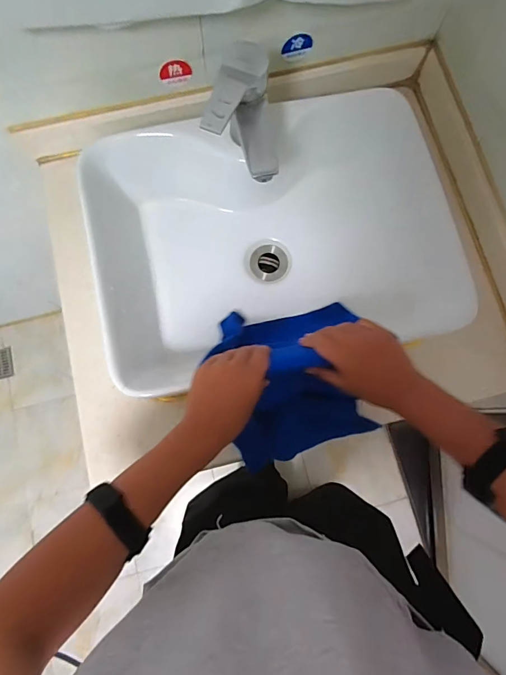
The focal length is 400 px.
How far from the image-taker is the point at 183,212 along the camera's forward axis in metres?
0.604

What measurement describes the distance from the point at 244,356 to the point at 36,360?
1.140 m

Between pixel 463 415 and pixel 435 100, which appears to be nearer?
pixel 463 415

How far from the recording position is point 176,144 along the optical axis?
564 mm

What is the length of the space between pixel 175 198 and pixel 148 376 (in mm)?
266

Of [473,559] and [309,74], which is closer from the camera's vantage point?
[309,74]

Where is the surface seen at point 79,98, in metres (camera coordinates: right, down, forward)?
(-0.267, -0.369, 0.619)

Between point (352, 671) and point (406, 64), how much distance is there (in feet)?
2.877

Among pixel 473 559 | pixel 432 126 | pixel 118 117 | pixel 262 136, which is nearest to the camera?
pixel 262 136

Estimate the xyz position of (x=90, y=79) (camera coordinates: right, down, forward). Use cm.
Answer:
(-24.0, -38.1, 59.1)

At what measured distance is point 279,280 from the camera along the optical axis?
0.640 metres

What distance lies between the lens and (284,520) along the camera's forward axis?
18.14 inches

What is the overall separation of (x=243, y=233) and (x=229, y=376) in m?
0.270

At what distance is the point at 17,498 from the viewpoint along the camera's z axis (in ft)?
4.331

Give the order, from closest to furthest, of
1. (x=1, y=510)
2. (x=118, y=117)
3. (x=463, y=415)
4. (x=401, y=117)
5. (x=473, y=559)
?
(x=463, y=415) → (x=401, y=117) → (x=118, y=117) → (x=473, y=559) → (x=1, y=510)

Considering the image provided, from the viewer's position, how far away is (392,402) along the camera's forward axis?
436 mm

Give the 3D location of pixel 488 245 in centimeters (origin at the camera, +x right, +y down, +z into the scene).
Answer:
(38.6, -15.0, 65.7)

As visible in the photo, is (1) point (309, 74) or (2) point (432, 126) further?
(2) point (432, 126)

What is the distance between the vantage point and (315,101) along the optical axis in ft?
1.856

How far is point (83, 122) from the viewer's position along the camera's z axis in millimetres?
659

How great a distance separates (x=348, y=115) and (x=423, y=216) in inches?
7.03

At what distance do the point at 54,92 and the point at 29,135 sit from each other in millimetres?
102

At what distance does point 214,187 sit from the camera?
59.9cm
